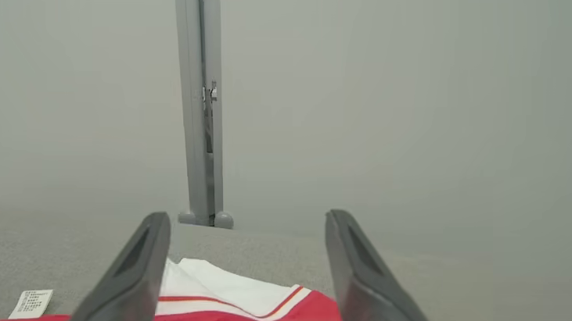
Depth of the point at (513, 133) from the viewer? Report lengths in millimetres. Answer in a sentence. The point at (513, 133) is at a depth of 619 mm.
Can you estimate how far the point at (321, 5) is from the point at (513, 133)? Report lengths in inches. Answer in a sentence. Measured point to point, the point at (513, 133) and the point at (321, 5) are 13.7 in apart.
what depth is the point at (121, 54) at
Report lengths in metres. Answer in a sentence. The estimated depth of the point at (121, 54) from the camera is 0.658 m.
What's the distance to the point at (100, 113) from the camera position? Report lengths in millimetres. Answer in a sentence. Along the camera's viewing axis, the point at (100, 113) is 707 mm out.
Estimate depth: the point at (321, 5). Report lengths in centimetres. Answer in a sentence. Along the camera's viewing axis, the point at (321, 5) is 60.0 cm out.
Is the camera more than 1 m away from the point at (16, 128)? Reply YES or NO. NO
